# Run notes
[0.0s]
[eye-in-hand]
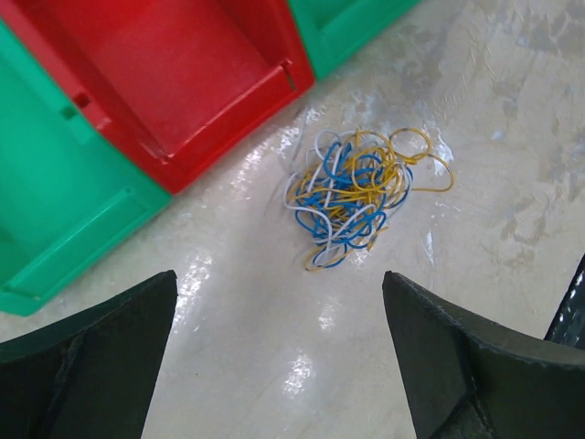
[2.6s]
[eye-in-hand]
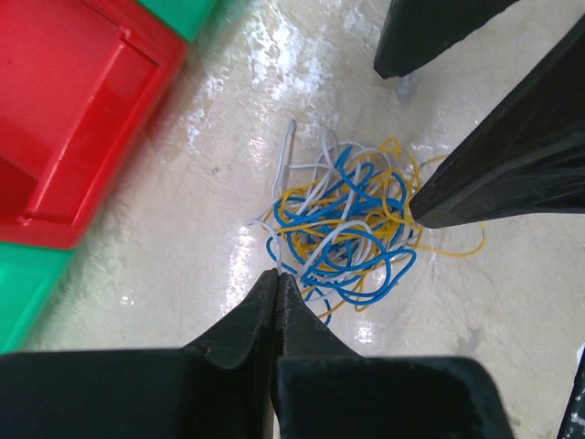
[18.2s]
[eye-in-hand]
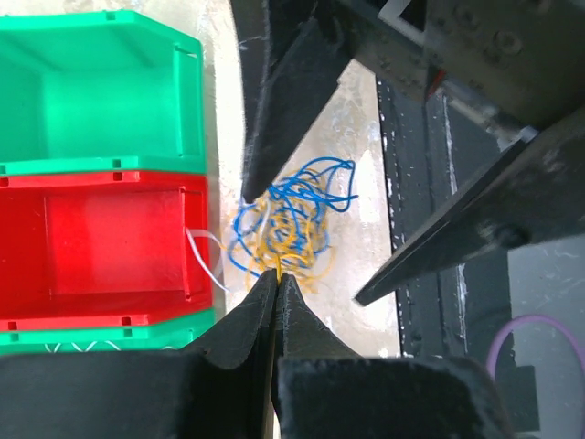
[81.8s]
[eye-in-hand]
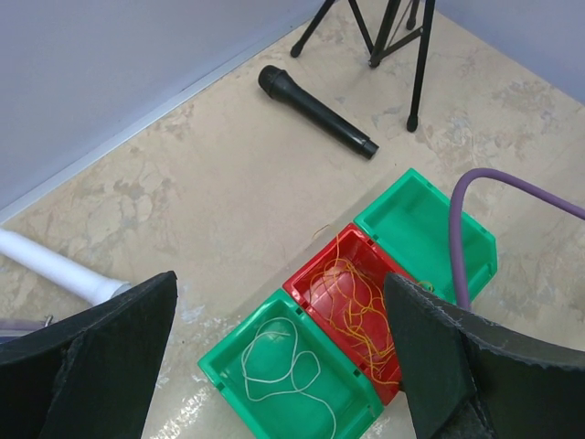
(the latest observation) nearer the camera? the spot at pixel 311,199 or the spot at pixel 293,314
spot at pixel 293,314
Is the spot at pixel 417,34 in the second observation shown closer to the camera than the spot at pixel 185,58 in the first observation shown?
yes
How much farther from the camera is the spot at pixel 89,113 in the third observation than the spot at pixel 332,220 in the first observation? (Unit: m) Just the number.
0.113
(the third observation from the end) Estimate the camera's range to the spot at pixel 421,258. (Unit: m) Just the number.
0.209
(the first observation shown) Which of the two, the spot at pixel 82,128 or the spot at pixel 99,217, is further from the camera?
spot at pixel 99,217
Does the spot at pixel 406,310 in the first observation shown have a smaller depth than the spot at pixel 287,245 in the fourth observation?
yes
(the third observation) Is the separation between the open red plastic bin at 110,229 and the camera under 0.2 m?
no
